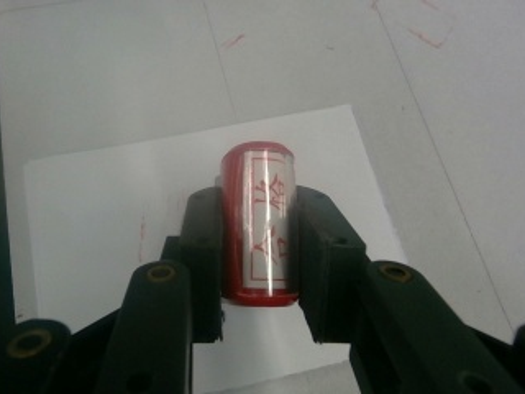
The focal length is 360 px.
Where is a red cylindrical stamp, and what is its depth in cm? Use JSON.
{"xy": [260, 273], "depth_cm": 8.8}
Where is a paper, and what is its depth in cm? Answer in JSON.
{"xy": [107, 194], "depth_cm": 15.3}
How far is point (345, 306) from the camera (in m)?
0.076
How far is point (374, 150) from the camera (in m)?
0.170
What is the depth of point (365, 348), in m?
0.070
